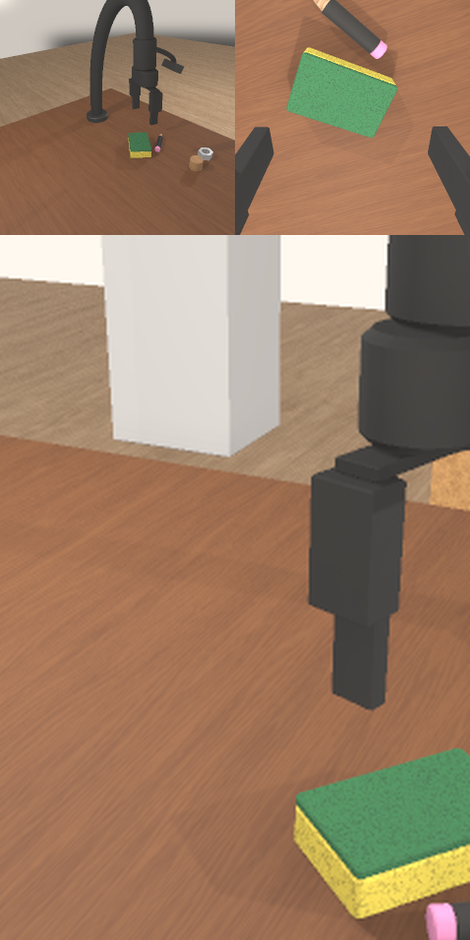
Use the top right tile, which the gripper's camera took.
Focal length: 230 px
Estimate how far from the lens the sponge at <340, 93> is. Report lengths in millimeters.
239mm.
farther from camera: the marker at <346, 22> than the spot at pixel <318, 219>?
No.
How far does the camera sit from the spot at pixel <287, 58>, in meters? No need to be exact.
0.25m.
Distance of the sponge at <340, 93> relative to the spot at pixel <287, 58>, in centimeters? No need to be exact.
7cm.
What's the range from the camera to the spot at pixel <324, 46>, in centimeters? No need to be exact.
25cm.
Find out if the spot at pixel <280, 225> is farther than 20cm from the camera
Yes.
